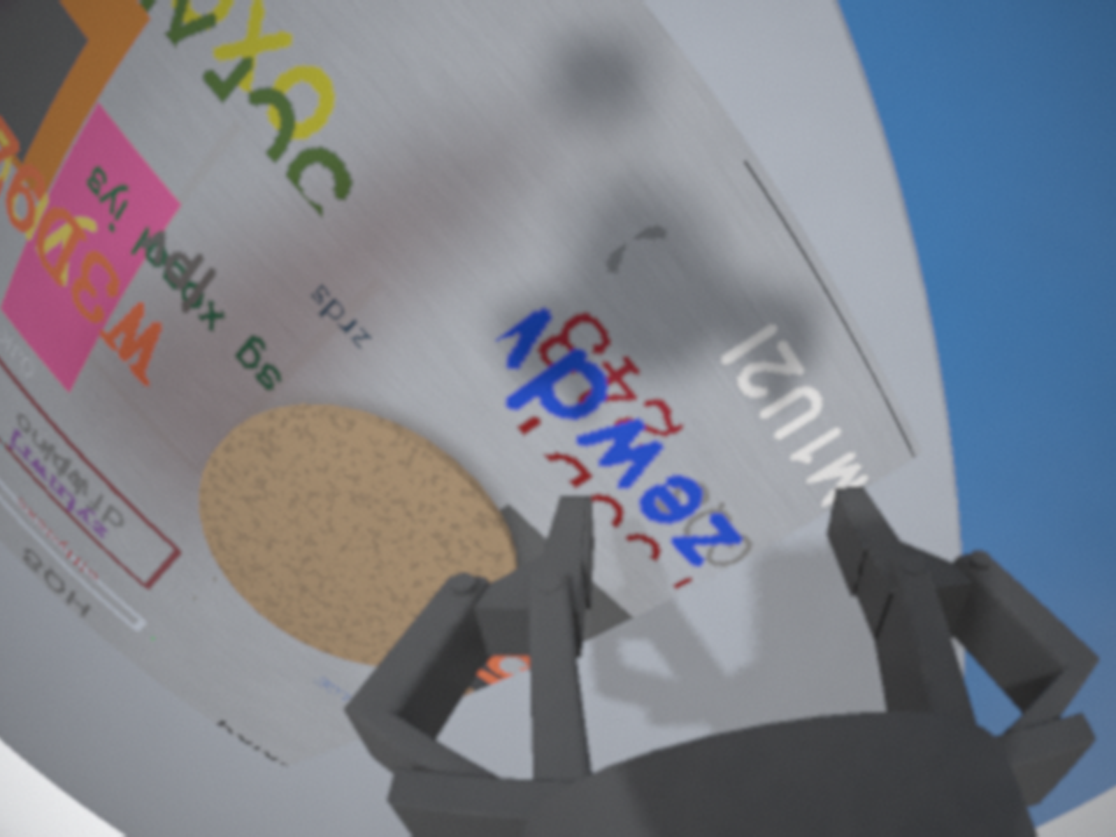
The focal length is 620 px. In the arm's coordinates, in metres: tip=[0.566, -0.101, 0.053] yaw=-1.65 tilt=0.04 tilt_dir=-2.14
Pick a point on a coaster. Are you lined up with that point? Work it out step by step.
Coaster: at (345, 524)
Spot straight below the gripper: (697, 446)
Offset right in the image ≈ -0.098 m
Offset up in the image ≈ -0.020 m
Image right, in the arm's axes = (cos(yaw), sin(yaw)) = (cos(-1.65), sin(-1.65)) = (-0.079, -0.997)
Image up, in the arm's axes = (-sin(yaw), cos(yaw)) = (0.997, -0.079)
Move = offset right · image right + offset up · image up = -0.098 · (-0.079, -0.997) + (-0.020) · (0.997, -0.079) = (-0.012, 0.099) m
Goal = tip + move = (0.566, -0.101) + (-0.012, 0.099) = (0.554, -0.002) m
Length of the move = √((-0.012)² + 0.099²) = 0.100 m
Lined up (within 0.02 m)? 0.100 ≥ 0.02, so no
